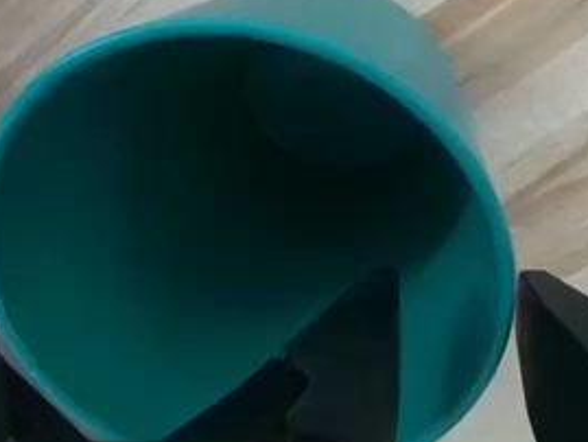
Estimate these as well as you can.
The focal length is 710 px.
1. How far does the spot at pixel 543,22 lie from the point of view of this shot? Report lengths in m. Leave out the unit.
0.175
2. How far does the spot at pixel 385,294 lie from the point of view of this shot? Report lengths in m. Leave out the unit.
0.095
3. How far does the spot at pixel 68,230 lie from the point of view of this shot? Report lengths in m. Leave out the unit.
0.121
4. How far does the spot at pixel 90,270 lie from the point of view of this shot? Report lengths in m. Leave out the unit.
0.127
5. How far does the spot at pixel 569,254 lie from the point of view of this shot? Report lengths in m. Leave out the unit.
0.208
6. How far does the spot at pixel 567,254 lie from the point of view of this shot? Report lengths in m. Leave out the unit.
0.208
